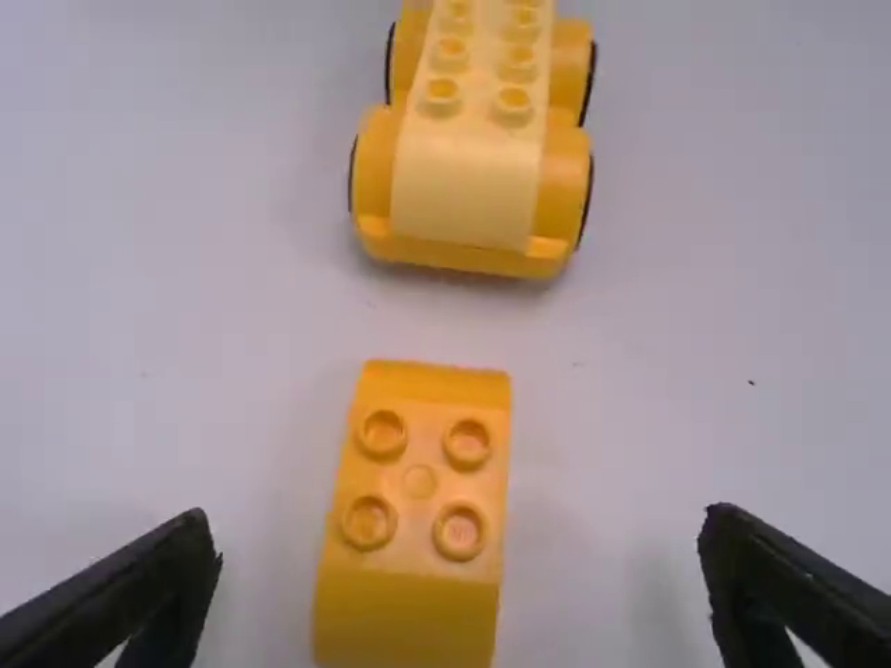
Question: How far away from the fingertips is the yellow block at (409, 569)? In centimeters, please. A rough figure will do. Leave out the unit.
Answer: 1

